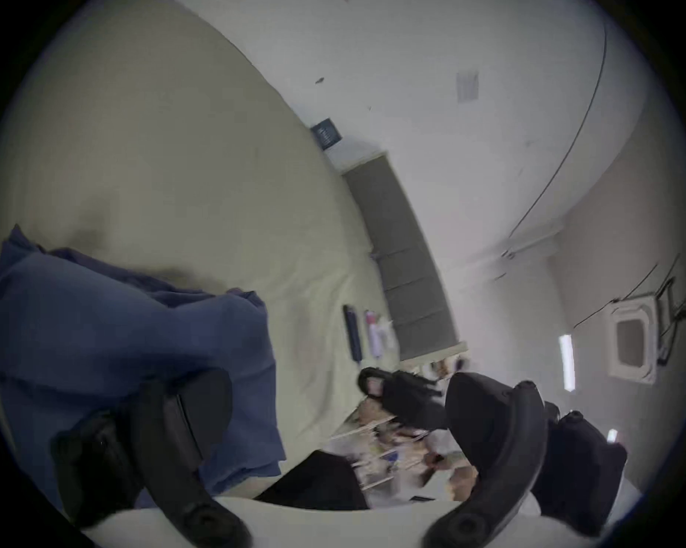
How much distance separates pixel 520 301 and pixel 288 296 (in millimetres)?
5429

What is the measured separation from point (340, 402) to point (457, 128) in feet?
5.249

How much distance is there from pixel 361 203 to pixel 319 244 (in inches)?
26.91

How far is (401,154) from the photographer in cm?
124.6

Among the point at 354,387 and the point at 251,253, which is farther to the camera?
the point at 354,387

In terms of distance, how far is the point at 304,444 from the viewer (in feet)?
0.743

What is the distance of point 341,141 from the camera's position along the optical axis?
3.492 feet

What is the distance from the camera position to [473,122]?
0.989m

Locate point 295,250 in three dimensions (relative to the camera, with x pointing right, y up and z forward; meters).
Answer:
(-0.087, 0.043, 0.377)

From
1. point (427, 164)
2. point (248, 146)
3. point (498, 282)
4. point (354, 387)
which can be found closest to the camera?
point (248, 146)

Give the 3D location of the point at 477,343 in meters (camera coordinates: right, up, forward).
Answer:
(3.060, -1.565, 3.988)

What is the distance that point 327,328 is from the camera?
0.407 m

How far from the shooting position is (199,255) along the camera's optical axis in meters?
0.176

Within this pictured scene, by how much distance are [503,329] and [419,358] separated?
14.840ft

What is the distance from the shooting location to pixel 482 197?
6.369 feet

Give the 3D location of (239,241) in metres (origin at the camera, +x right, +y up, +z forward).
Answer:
(-0.129, 0.041, 0.240)

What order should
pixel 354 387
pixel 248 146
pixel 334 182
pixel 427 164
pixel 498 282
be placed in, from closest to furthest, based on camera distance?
pixel 248 146 → pixel 354 387 → pixel 334 182 → pixel 427 164 → pixel 498 282

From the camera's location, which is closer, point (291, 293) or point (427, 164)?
point (291, 293)

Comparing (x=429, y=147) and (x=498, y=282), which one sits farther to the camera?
(x=498, y=282)

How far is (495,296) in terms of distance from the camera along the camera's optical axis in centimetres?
407.7

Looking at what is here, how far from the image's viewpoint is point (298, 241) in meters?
0.398

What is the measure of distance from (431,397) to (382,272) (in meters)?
0.775

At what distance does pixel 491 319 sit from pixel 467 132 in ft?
14.362
